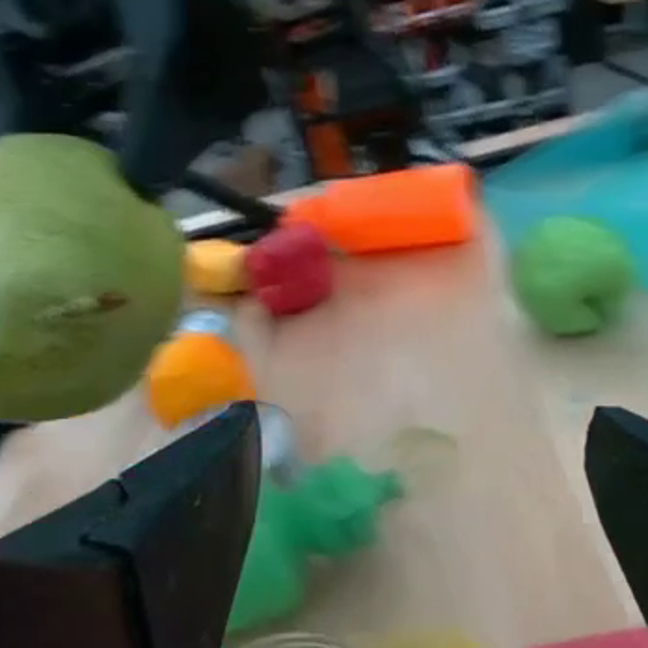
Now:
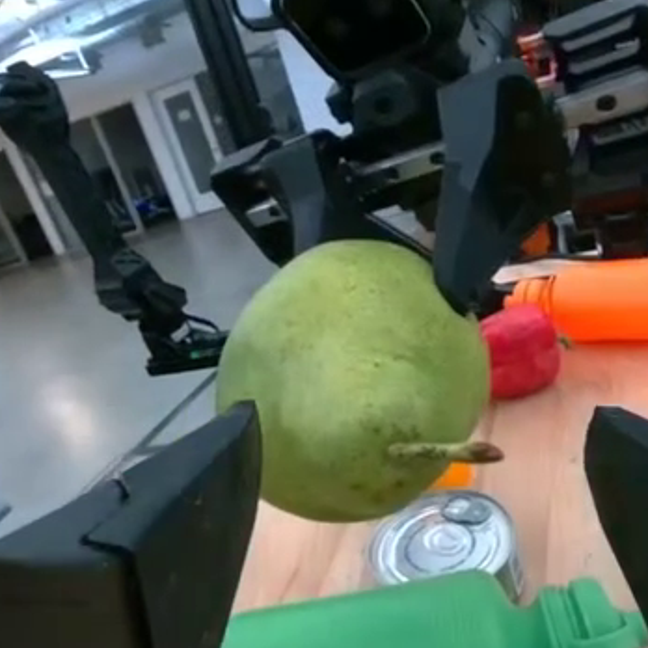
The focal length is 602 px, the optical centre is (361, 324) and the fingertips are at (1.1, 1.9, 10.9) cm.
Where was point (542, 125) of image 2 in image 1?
[227, 16]
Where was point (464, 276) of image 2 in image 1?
[151, 163]
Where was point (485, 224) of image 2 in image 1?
[176, 116]
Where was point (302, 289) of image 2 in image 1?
out of view
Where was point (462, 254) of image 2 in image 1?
[148, 142]
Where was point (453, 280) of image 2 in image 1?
[137, 167]
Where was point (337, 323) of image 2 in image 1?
out of view
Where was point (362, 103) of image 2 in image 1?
out of view
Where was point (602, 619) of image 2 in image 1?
[350, 484]
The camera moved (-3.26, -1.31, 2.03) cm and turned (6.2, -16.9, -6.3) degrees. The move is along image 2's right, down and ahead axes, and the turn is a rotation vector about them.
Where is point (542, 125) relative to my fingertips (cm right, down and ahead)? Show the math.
In image 1: (227, 16)
Lens distortion: small
Without the rotation = (227, 16) rotated by (-6.2, 16.9, 6.3) degrees = (438, 95)
Disparity in x = 438 - 542 = -104 px
Pixels from centre = 438 - 361 = 77 px
Depth = (focal length * move right - pixels from centre * move ahead) / disparity = (602 * (-3.26) - 77 * 2.03) / (-104) = (-1962.52 - 156.31) / (-104) = -2118.83 / (-104) = 20.4 cm
Right of the camera = (x - centre x) * depth / focal length = (542 - 361) * 20.4 / 602 = 6.1 cm
Down from the camera = (y - centre y) * depth / focal length = (125 - 324) * 20.4 / 602 = -6.7 cm
From the fingertips = (right, down, depth) - fingertips = (6.1, -6.7, 20.4) - (1.1, 1.9, 10.9) = (5.0, -8.6, 9.5) cm
Between the fingers? no
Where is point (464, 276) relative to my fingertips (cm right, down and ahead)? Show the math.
In image 1: (151, 163)
Lens distortion: small
Without the rotation = (151, 163) rotated by (-6.2, 16.9, 6.3) degrees = (353, 227)
Disparity in x = 353 - 464 = -111 px
Pixels from centre = 353 - 361 = -8 px
Depth = (focal length * move right - pixels from centre * move ahead) / disparity = (602 * (-3.26) - (-8) * 2.03) / (-111) = (-1962.52 - (-16.24)) / (-111) = -1946.28 / (-111) = 17.5 cm
Right of the camera = (x - centre x) * depth / focal length = (464 - 361) * 17.5 / 602 = 3.0 cm
Down from the camera = (y - centre y) * depth / focal length = (276 - 324) * 17.5 / 602 = -1.4 cm
From the fingertips = (right, down, depth) - fingertips = (3.0, -1.4, 17.5) - (1.1, 1.9, 10.9) = (1.9, -3.3, 6.6) cm
Between the fingers? no
